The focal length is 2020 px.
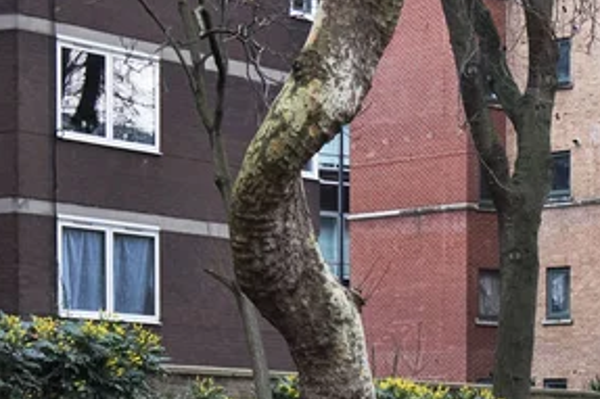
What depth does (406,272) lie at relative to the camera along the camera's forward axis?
178 ft

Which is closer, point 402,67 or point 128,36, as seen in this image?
point 128,36

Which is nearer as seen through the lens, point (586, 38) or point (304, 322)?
point (304, 322)

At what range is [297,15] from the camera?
114ft

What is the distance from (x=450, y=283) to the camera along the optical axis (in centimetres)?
5238

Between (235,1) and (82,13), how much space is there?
8.65ft

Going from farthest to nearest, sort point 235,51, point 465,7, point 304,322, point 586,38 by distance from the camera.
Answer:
point 586,38 > point 235,51 > point 465,7 > point 304,322

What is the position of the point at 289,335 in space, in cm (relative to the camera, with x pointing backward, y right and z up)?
(-1807, -9, -121)

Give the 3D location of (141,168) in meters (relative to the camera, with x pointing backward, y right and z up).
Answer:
(-32.42, -2.53, 0.50)

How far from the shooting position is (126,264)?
105 ft

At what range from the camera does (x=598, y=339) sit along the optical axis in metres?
50.7

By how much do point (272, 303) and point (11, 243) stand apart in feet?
42.3

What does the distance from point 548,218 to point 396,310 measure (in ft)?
15.9

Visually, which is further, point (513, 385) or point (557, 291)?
point (557, 291)

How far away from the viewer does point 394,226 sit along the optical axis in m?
54.9

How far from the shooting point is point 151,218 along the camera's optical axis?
3253cm

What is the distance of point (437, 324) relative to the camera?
173 ft

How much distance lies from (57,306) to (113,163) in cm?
262

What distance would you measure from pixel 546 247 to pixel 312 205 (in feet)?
58.3

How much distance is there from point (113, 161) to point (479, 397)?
8487mm

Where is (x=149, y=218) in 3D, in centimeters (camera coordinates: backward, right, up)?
(-3250, -240, -30)

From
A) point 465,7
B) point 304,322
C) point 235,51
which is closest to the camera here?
point 304,322

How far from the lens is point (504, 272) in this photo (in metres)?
27.8
